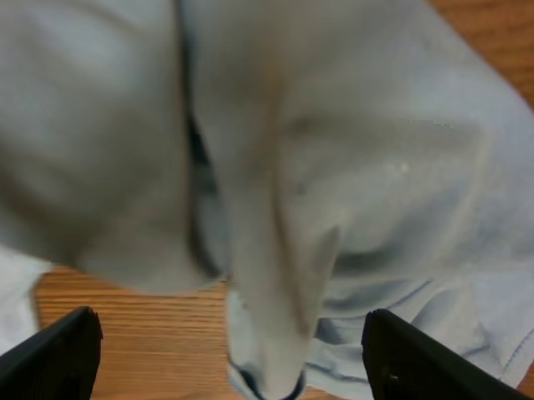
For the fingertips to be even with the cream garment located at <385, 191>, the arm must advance 93 mm.
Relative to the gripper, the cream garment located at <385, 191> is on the right.
